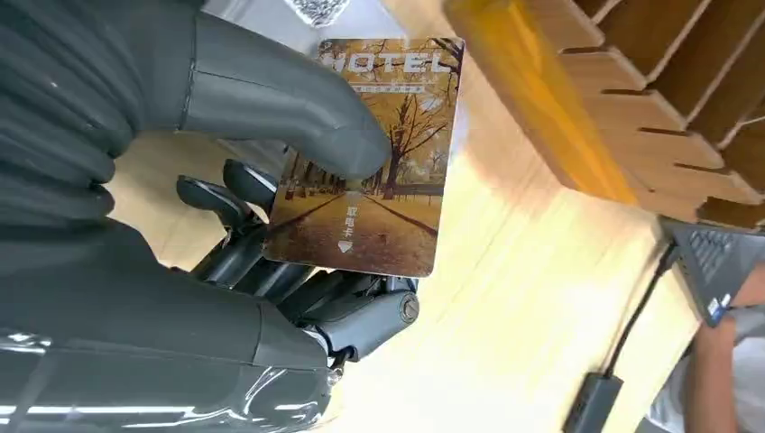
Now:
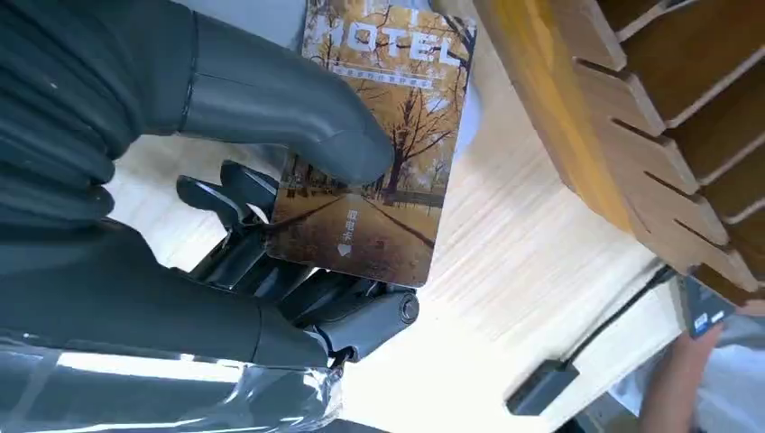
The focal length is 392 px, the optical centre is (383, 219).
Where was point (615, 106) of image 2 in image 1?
[602, 79]
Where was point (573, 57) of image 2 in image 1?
[558, 50]
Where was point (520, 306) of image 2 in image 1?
[551, 314]
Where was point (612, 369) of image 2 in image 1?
[652, 374]
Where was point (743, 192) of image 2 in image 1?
[720, 122]
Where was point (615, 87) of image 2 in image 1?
[599, 61]
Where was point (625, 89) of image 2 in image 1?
[608, 57]
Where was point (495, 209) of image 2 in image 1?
[510, 216]
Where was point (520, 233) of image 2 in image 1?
[536, 237]
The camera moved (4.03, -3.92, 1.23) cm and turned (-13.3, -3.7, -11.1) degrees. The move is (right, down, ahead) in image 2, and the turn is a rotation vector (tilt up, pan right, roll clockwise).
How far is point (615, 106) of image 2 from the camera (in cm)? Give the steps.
Same point in image 1: (602, 79)
Lens distortion: small
Without the rotation = (602, 79) rotated by (13.3, 3.7, 11.1) degrees = (700, 14)
Shift in y = 14 − 106 = -92 px
Pixels from centre = 14 − 219 = -205 px
Depth = (focal length × move down − pixels from centre × move ahead) / shift = (392 × (-3.92) − (-205) × 1.23) / (-92) = (-1536.64 − (-252.15)) / (-92) = -1284.49 / (-92) = 14.0 cm
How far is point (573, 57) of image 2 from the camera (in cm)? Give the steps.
Same point in image 1: (558, 50)
Lens distortion: small
Without the rotation = (558, 50) rotated by (13.3, 3.7, 11.1) degrees = (660, -32)
Shift in y = -32 − 57 = -89 px
Pixels from centre = -32 − 219 = -251 px
Depth = (focal length × move down − pixels from centre × move ahead) / shift = (392 × (-3.92) − (-251) × 1.23) / (-89) = (-1536.64 − (-308.73)) / (-89) = -1227.91 / (-89) = 13.8 cm
